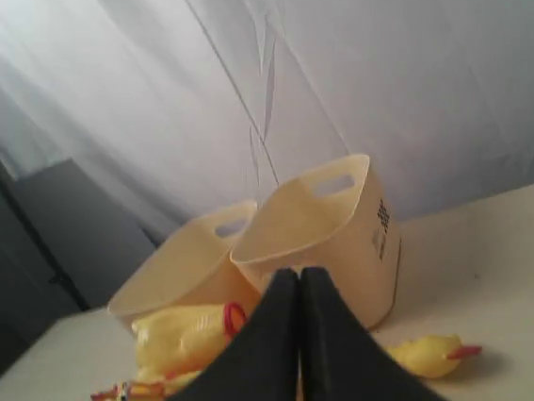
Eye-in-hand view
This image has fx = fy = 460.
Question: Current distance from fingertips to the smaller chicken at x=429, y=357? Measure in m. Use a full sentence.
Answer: The gap between the jaw tips and the smaller chicken at x=429, y=357 is about 0.362 m.

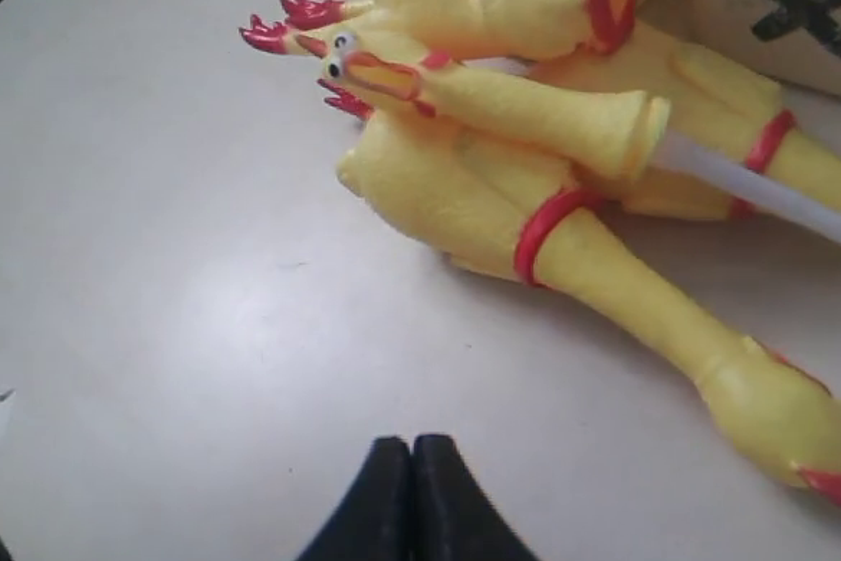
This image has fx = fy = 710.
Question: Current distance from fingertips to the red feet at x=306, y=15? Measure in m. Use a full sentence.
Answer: The gap between the jaw tips and the red feet at x=306, y=15 is about 0.370 m.

